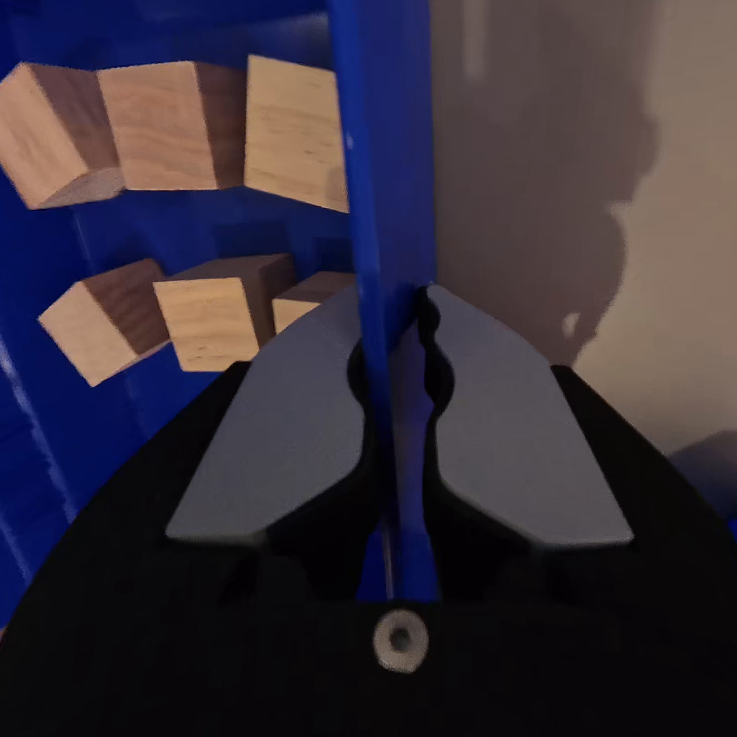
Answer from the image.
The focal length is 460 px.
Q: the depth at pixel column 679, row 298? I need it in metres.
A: ~0.154 metres
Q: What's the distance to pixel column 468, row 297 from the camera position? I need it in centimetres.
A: ~18.2 centimetres
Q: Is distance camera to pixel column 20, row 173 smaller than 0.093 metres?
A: No
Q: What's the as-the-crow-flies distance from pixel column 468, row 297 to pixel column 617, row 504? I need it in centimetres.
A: ~12.5 centimetres
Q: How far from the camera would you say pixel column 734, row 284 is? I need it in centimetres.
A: ~14.5 centimetres
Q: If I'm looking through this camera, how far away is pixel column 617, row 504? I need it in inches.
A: ~2.6 inches
